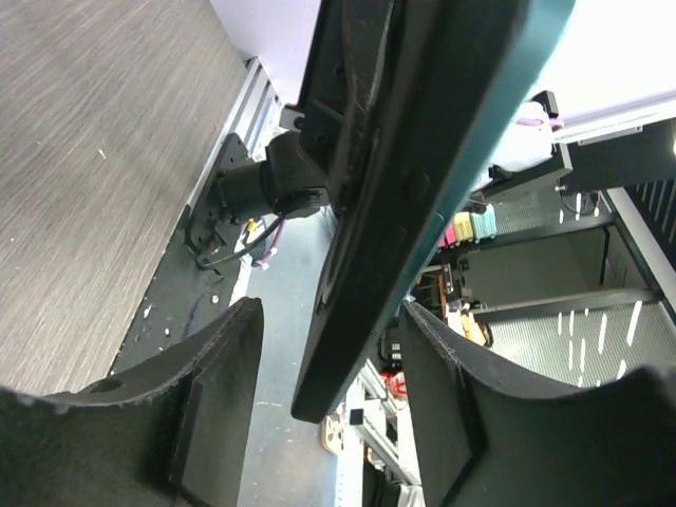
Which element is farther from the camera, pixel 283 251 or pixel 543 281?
pixel 543 281

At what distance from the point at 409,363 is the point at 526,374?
47 mm

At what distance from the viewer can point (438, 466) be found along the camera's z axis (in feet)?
0.295

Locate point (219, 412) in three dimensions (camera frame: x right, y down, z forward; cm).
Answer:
(-2.6, 3.4, 8.9)

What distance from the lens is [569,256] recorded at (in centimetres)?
457.4

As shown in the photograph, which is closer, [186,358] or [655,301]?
[186,358]

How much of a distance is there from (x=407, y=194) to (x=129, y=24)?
0.452 metres

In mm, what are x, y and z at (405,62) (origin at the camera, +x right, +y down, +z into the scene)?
(11, -31, 66)

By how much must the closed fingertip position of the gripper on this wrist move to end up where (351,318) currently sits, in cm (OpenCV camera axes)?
(0.6, -0.3, -4.7)

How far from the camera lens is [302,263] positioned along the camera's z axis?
2.295ft

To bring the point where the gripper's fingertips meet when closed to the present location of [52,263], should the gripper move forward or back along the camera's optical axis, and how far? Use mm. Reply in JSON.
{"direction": "forward", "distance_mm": 134}

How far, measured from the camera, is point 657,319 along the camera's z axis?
4228 mm

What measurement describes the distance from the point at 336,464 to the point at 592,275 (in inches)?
186.25

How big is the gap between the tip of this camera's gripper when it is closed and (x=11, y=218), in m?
0.240

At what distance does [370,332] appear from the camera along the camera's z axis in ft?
0.340

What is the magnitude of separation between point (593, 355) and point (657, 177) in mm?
4187

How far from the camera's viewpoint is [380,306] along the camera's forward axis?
96 mm

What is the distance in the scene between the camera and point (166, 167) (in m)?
0.417

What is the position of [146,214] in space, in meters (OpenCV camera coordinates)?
(-0.176, -0.037, 0.377)

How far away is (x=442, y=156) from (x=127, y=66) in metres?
0.424

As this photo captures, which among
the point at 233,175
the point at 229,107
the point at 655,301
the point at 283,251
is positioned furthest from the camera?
the point at 655,301

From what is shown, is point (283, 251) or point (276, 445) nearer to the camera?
point (276, 445)

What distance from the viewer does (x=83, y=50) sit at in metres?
0.345

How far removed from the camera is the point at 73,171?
0.313 m

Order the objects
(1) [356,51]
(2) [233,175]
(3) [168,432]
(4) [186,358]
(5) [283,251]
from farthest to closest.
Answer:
(5) [283,251]
(2) [233,175]
(1) [356,51]
(4) [186,358]
(3) [168,432]

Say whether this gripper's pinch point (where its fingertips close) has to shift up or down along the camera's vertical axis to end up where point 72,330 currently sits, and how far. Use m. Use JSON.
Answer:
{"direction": "down", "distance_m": 0.034}

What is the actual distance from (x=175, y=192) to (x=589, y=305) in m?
5.013
